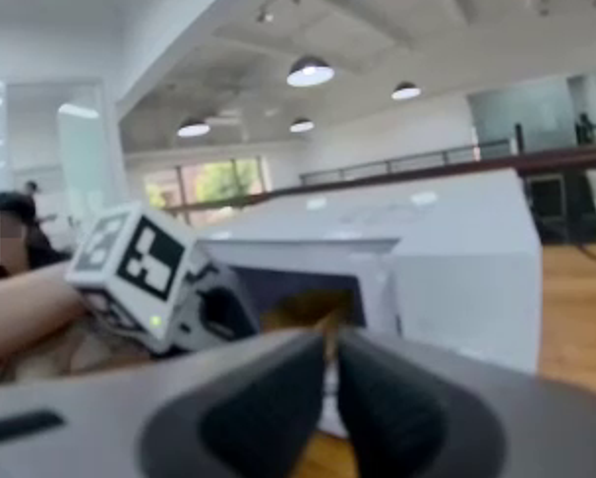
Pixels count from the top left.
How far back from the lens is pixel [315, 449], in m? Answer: 0.318 metres
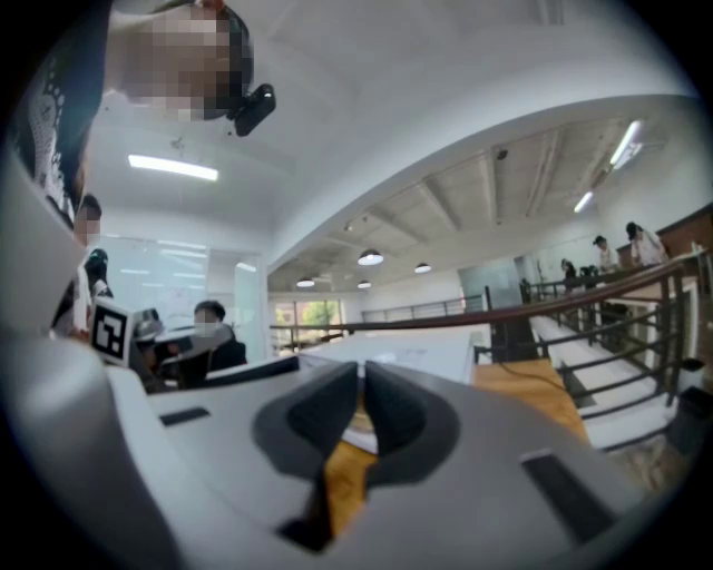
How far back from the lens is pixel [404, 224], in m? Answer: 4.570 metres
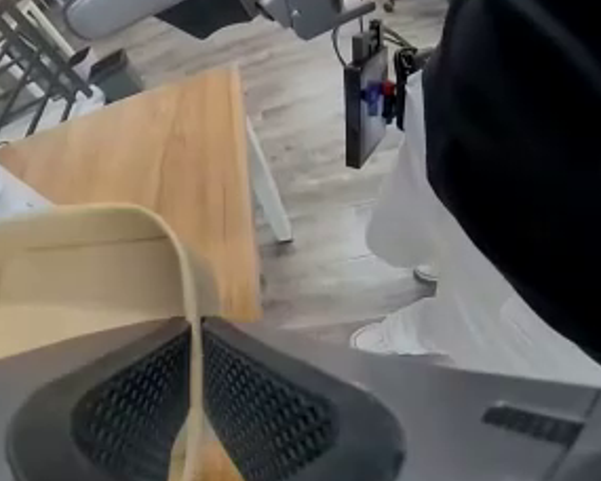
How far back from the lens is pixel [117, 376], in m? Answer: 0.070 metres
